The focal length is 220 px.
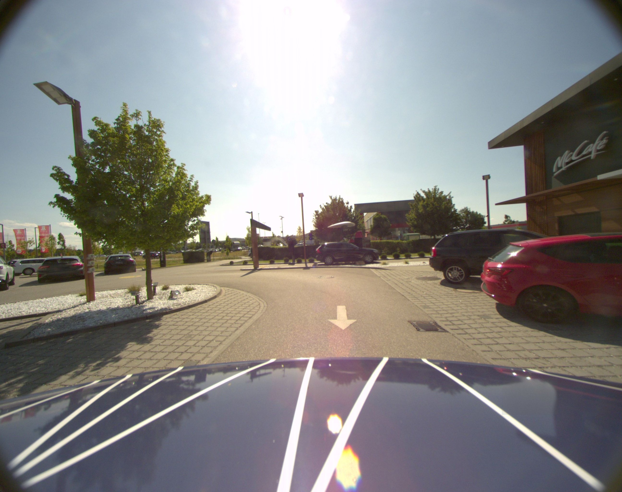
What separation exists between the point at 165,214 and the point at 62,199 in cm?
237

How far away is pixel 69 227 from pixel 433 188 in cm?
2605

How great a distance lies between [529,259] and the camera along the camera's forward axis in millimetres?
3878

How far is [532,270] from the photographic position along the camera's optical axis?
12.4 ft

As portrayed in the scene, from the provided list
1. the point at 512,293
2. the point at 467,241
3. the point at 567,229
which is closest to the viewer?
the point at 512,293

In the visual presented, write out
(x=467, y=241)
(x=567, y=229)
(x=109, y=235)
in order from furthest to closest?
(x=567, y=229), (x=467, y=241), (x=109, y=235)

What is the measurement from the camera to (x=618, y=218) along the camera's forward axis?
38.2 ft

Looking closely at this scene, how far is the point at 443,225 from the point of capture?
805 inches

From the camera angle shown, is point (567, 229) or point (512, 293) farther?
point (567, 229)

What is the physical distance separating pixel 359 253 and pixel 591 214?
1361cm

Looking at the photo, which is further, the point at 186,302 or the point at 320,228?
the point at 320,228

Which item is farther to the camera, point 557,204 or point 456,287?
point 557,204

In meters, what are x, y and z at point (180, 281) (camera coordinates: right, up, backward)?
(-6.70, -1.70, -11.09)

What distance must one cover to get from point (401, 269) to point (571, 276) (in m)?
8.09

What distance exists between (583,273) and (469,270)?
323 cm

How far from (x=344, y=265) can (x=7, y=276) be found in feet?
57.8

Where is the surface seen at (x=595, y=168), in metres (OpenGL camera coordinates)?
(16.26, 4.58, -12.55)

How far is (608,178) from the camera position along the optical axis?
10719mm

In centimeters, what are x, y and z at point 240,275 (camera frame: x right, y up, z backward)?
(-408, -157, -1247)

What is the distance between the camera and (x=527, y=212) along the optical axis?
672 inches

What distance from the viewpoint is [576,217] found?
13.9 m

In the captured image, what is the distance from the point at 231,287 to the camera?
9008 millimetres

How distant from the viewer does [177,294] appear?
7493mm
